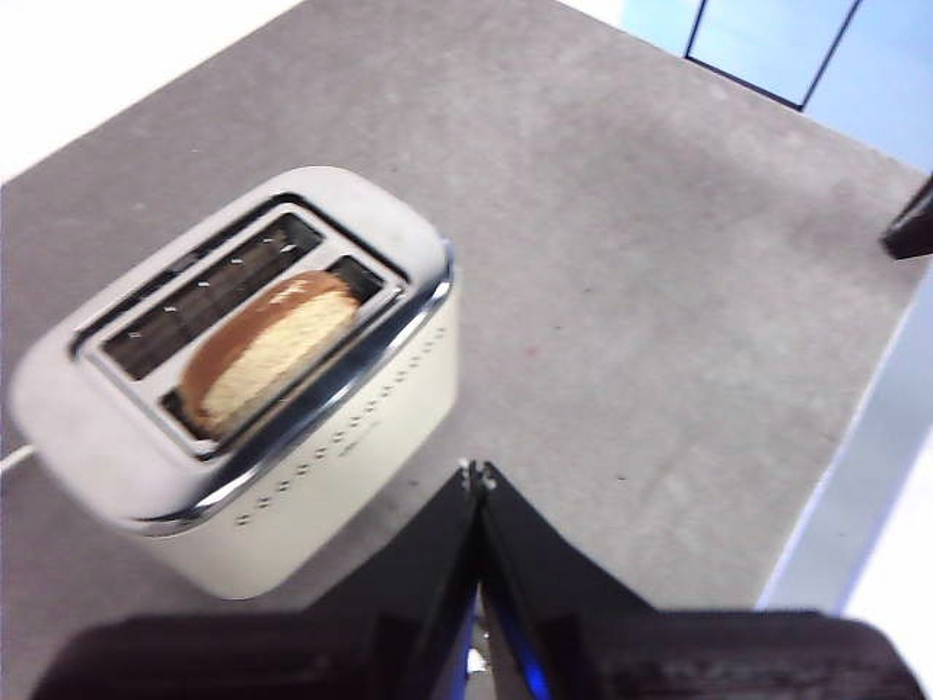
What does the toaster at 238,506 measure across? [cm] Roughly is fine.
25 centimetres wide.
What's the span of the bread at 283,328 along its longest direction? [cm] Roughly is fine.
About 11 centimetres, I think.
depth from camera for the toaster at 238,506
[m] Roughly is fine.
0.35 metres, roughly.
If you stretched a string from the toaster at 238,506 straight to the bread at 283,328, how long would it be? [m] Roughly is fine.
I get 0.10 metres.
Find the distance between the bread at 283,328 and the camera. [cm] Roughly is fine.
35 centimetres from the camera.
